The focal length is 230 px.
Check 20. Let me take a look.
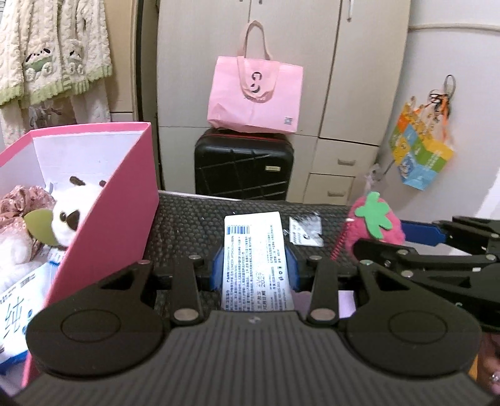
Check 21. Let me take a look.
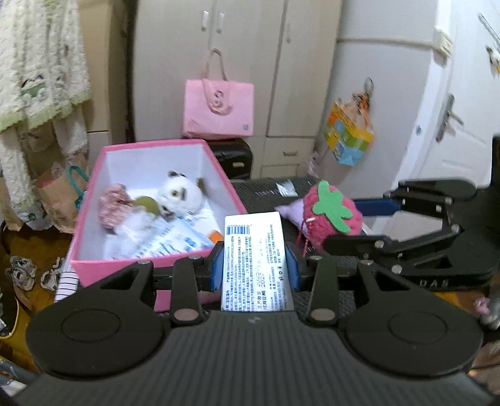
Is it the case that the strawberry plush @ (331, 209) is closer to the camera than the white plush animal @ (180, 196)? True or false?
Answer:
true
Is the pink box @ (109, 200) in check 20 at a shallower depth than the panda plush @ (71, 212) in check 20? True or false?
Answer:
true
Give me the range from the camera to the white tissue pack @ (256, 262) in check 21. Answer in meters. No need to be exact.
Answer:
0.14
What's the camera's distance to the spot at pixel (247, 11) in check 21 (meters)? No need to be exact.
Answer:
0.86
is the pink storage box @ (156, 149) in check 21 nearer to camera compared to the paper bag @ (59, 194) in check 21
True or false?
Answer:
true
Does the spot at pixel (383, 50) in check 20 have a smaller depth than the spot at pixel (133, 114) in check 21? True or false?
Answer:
true
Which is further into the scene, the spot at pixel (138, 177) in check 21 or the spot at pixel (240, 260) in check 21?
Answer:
spot at pixel (138, 177) in check 21
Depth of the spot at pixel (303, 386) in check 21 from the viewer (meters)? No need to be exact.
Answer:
0.04
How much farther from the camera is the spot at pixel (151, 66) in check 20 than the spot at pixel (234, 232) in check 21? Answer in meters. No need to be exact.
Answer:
0.69
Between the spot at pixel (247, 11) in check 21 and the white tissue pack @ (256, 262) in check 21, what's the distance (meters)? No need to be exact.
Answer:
1.16
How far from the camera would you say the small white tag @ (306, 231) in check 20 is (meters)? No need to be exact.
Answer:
0.28
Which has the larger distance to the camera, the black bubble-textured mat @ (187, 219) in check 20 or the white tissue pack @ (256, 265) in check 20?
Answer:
black bubble-textured mat
